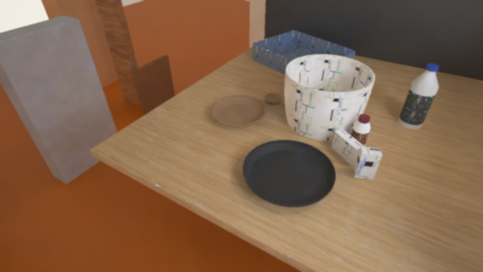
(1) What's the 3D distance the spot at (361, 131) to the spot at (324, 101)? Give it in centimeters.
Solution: 13.5
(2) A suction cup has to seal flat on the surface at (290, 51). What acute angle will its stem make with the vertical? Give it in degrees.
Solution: 0
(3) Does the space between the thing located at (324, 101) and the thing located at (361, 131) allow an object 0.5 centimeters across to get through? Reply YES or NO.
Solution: YES
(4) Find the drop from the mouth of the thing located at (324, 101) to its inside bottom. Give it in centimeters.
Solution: 16.8
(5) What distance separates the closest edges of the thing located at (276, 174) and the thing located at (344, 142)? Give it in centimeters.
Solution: 6.2
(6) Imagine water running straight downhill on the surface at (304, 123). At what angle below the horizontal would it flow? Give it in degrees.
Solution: 82
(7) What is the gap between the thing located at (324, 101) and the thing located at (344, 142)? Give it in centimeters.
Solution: 1.2
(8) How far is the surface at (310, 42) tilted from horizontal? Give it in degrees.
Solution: 90
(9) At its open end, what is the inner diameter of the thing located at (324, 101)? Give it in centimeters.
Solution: 24.8
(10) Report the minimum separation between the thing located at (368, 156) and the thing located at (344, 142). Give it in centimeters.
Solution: 1.6
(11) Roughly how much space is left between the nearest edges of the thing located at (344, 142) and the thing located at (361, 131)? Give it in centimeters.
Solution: 2.3
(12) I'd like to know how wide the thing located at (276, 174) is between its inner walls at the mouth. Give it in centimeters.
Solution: 23.2
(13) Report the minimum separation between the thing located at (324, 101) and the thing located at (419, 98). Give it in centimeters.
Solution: 12.4
